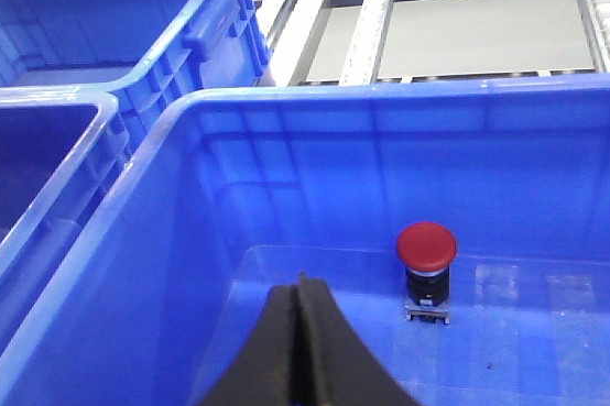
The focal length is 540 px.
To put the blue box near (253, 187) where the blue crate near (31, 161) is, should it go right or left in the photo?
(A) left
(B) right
A
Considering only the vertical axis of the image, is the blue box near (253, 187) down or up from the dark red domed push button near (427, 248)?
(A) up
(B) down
A
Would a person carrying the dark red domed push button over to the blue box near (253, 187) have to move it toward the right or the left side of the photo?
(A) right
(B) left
B
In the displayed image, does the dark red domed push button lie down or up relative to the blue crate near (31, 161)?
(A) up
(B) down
B
